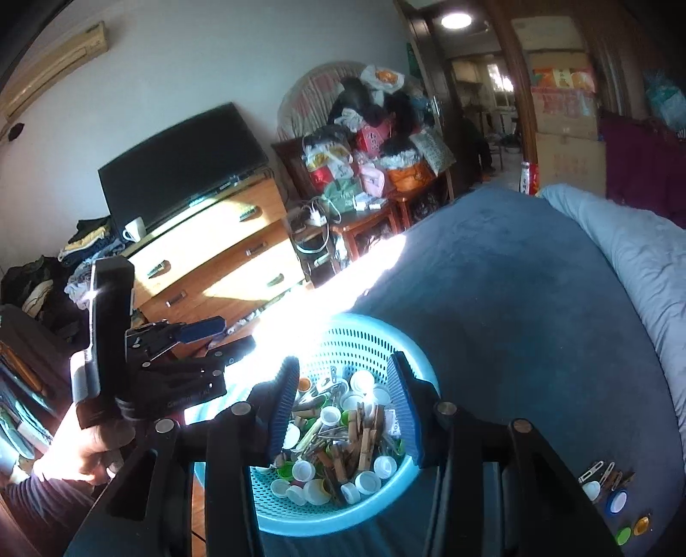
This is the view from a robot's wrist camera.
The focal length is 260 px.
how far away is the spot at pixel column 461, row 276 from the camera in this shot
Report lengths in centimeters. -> ~61.9 cm
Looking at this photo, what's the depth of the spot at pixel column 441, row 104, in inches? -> ~68.3 in
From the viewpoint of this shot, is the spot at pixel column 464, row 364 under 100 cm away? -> yes
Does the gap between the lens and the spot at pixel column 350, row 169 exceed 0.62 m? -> yes
